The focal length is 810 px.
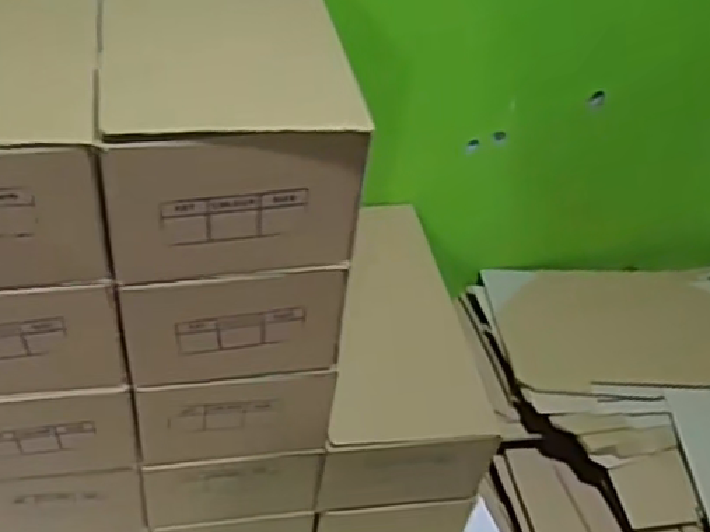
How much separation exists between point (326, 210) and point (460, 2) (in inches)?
12.88

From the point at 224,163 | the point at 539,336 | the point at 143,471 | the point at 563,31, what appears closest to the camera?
the point at 224,163

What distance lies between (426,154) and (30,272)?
0.453 metres

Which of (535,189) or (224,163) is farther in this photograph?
(535,189)

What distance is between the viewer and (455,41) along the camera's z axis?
724 millimetres

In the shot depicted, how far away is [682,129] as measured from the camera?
84.6 centimetres

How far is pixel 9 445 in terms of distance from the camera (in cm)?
53.5

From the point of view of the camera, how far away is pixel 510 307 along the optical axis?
2.856 ft

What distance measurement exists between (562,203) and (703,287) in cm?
19.0

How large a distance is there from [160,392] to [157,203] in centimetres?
17.0

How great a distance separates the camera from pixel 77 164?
393 mm

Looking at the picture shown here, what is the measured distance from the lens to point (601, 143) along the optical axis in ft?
2.749

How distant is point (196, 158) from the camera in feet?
1.325

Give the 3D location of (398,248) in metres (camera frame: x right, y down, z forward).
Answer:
(0.034, -0.015, 0.704)

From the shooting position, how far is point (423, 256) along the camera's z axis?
726 mm

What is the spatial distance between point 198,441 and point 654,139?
540mm

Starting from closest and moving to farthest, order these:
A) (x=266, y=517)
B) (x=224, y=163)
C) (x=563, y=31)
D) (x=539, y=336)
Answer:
(x=224, y=163)
(x=266, y=517)
(x=563, y=31)
(x=539, y=336)

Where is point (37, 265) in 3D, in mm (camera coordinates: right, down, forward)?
(-175, -1, 426)

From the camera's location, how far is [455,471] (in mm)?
695

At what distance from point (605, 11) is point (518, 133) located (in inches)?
5.00

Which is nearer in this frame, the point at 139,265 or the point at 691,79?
the point at 139,265

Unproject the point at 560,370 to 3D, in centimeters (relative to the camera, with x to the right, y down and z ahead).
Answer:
(19.2, 10.0, 81.8)

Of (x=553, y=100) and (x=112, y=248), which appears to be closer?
(x=112, y=248)
